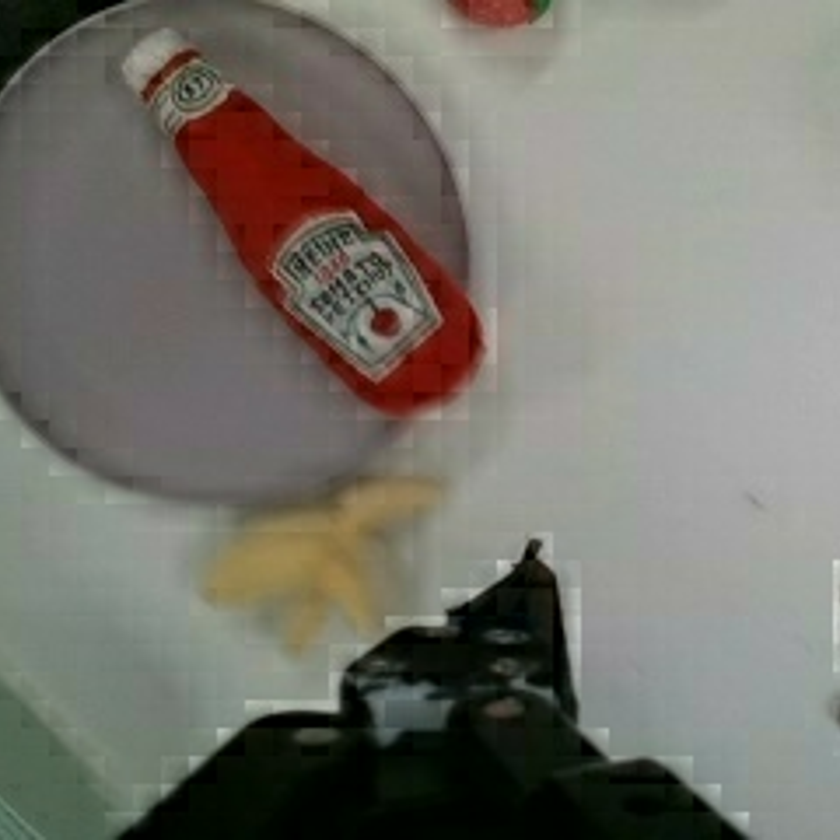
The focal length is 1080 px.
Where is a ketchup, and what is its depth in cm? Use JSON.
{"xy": [320, 264], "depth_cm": 46.0}
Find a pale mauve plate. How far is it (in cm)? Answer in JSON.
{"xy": [110, 330], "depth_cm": 51.8}
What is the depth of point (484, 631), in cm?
13.4
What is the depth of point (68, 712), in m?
0.523
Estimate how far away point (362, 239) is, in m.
0.463
